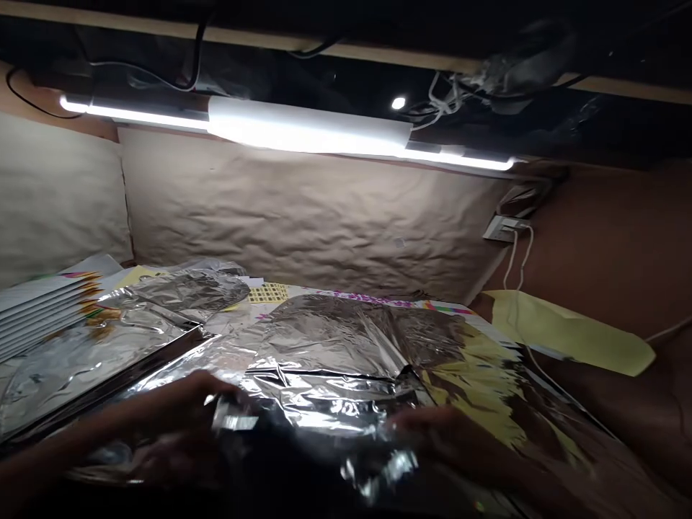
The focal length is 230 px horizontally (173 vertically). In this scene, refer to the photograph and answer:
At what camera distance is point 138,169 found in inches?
21.61

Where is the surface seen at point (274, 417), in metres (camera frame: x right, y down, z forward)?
(-0.108, 0.317, 0.327)

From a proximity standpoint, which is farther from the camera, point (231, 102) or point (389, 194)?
point (389, 194)

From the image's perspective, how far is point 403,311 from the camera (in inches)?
31.02

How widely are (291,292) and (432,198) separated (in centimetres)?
55.7

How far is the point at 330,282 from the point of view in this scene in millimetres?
782

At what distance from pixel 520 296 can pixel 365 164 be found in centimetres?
58.4

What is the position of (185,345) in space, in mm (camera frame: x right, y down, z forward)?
(-316, 228, 394)

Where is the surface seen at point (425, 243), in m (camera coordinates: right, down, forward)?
(0.236, -0.066, 0.766)

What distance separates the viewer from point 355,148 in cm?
45.5

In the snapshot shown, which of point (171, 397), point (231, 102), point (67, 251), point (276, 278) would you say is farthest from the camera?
point (276, 278)

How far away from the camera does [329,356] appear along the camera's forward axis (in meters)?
0.48

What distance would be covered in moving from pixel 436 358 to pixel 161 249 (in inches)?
35.49

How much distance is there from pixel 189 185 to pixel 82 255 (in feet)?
1.24

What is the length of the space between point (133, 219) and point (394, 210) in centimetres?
83.1

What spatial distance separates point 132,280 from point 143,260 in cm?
16.7

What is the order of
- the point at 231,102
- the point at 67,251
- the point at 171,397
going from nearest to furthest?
the point at 171,397, the point at 231,102, the point at 67,251

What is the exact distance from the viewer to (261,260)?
72.3 centimetres

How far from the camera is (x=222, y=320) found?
0.50 meters

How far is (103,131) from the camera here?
440 millimetres

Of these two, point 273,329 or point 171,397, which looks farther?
point 273,329

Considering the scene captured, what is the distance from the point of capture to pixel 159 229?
2.069 ft

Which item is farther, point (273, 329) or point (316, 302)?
point (316, 302)
